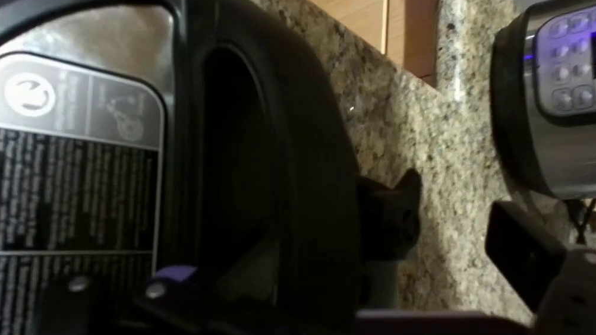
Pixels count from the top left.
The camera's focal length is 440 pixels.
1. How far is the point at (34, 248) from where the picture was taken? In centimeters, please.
The depth is 11.2 centimeters.
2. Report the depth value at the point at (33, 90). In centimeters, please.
Roughly 11.6 centimeters.
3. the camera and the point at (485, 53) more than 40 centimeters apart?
yes
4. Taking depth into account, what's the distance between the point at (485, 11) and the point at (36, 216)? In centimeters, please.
About 52.1 centimeters apart.
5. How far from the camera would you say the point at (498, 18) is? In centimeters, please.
The depth is 53.6 centimeters.
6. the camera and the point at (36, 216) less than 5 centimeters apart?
no
